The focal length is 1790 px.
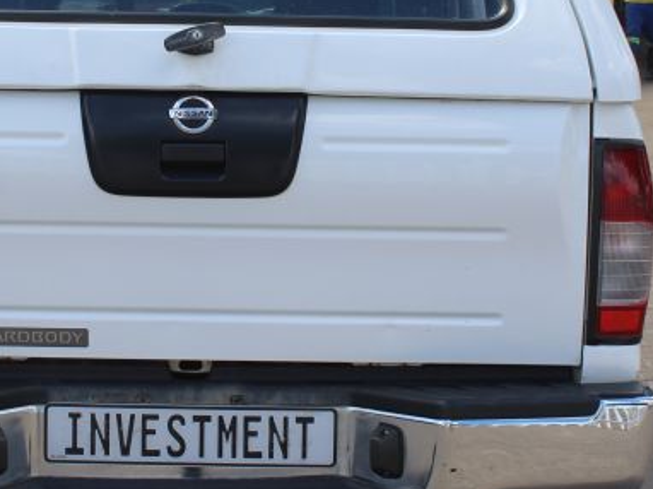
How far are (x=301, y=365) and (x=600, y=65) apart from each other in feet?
2.77

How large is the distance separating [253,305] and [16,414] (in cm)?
51

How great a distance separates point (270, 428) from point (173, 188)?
0.51 m

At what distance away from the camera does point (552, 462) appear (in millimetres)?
3550

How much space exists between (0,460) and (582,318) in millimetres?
1183

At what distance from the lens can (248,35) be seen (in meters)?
3.54

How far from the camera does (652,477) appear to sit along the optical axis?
5599 millimetres

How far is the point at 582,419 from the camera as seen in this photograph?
354 cm

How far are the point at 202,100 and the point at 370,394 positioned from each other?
0.66 metres

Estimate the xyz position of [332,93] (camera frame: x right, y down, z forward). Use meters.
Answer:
(0.01, -0.30, 3.52)

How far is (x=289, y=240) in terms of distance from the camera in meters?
3.53

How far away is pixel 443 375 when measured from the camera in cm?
365

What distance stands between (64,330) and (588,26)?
1.23 meters

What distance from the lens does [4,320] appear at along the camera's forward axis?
3.52 meters

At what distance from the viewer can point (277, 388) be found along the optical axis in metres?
3.59

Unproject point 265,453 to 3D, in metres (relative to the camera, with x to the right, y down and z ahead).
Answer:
(-0.12, 0.41, 3.56)

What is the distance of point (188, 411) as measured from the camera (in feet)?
11.6

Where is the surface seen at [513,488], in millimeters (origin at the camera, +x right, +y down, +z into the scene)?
(363, 473, 3556)
